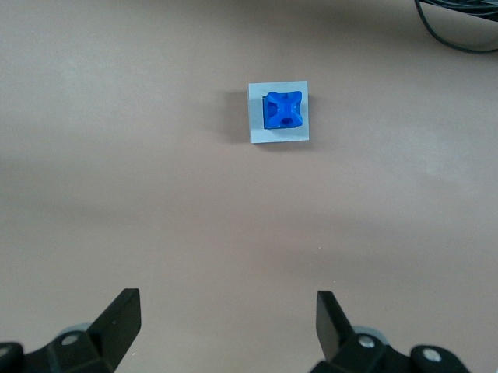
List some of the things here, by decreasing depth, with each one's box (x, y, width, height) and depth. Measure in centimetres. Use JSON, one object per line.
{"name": "light blue square block", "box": [247, 81, 62, 63], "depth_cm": 45.7}
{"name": "blue plastic block", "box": [263, 91, 40, 39], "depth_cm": 39.4}

